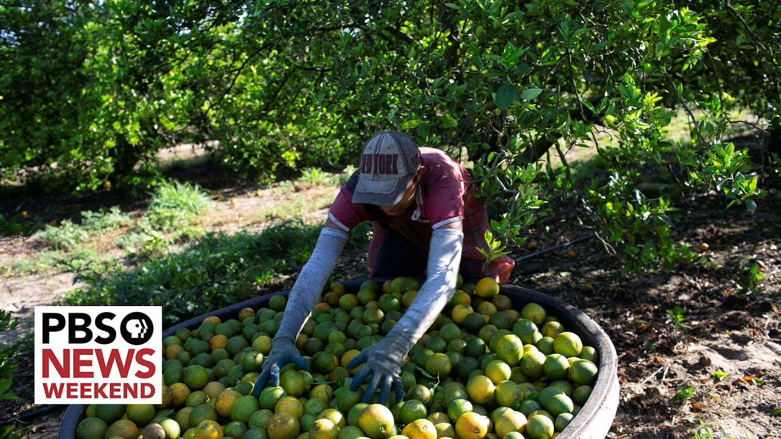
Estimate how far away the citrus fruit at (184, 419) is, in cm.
248.6
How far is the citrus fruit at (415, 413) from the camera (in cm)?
230.9
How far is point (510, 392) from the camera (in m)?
2.418
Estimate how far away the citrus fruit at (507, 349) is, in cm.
263.9
